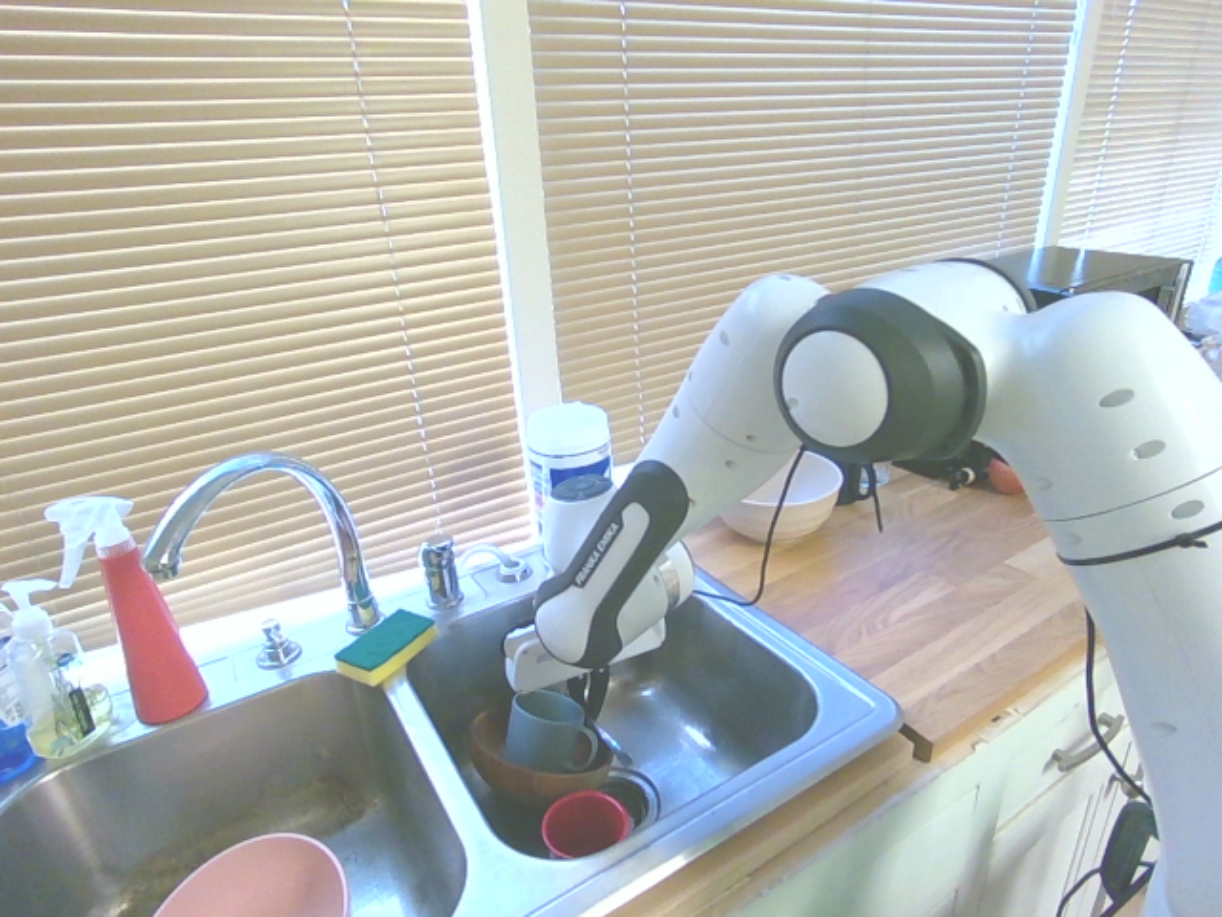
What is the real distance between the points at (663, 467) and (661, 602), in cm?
19.5
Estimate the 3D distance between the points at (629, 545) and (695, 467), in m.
0.091
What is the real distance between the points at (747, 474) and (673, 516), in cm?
6.8
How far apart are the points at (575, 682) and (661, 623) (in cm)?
12.7
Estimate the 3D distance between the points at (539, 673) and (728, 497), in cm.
38.5
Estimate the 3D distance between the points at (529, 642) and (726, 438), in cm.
39.5
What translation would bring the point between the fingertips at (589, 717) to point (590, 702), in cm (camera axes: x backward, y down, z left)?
1.8, -2.6, -0.3
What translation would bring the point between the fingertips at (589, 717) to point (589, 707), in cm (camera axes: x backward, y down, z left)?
2.4, -2.0, -0.1
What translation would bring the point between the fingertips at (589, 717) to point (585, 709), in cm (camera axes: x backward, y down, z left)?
2.6, -1.8, 0.4
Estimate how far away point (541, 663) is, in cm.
86.8
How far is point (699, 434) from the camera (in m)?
0.590
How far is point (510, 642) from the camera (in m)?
0.853
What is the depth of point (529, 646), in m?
0.849
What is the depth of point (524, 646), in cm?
84.7
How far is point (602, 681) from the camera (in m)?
0.932
